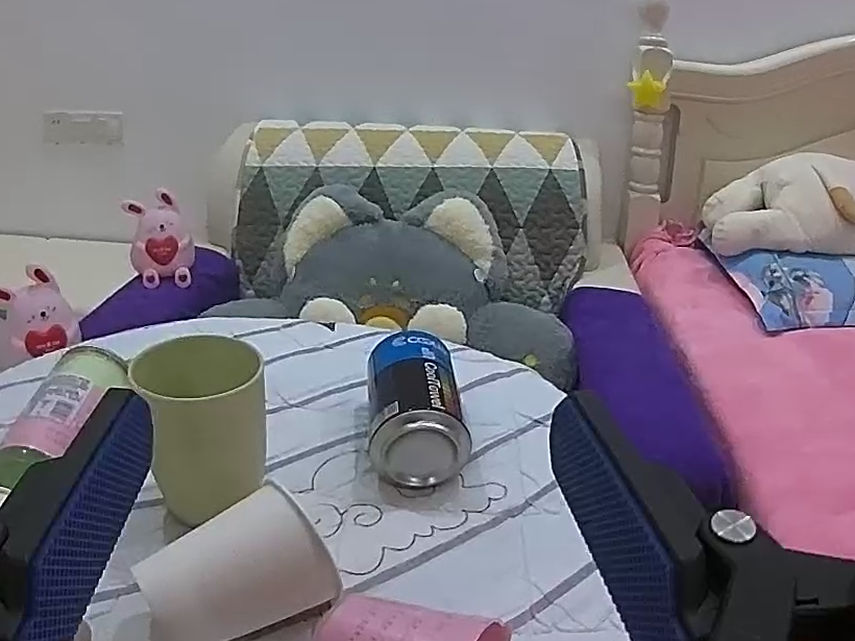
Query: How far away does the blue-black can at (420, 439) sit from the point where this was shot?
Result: The depth is 15.0 in.
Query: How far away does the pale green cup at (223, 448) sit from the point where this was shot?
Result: The depth is 13.2 in.
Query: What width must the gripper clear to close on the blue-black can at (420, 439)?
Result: 2.3 in, roughly.
